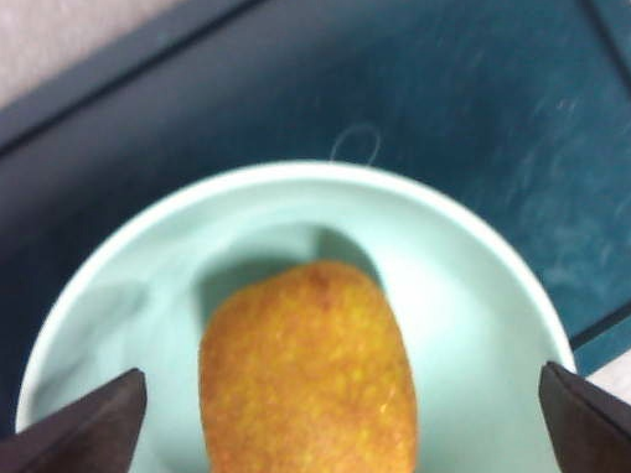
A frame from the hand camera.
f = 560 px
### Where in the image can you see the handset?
can't see any handset

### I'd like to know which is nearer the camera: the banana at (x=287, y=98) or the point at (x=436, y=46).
not in view

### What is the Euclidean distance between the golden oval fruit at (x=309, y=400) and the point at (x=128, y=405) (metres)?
0.040

